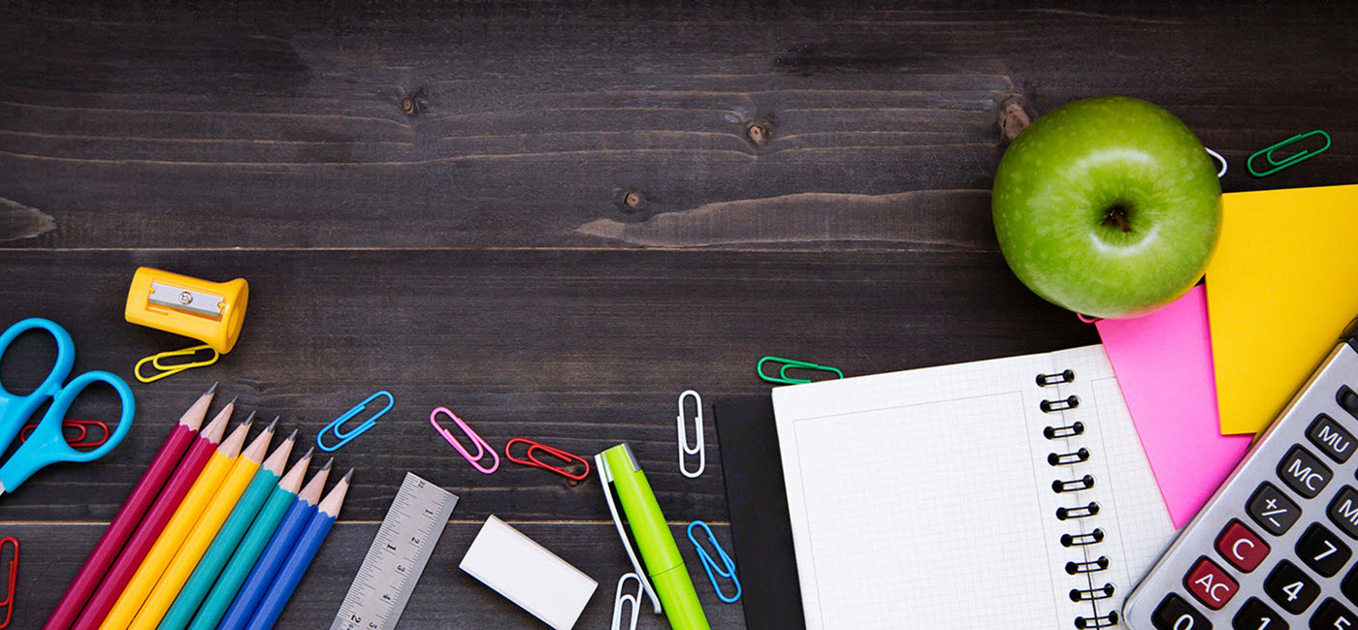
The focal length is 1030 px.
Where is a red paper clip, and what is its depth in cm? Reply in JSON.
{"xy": [79, 437], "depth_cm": 33.0}
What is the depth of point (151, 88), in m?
0.34
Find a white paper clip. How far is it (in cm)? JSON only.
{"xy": [685, 437], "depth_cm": 32.9}
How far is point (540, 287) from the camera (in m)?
0.33
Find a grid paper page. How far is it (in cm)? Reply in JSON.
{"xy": [1117, 477], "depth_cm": 32.4}
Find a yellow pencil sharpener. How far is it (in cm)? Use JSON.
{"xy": [189, 305], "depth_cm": 31.9}
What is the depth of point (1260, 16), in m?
0.34
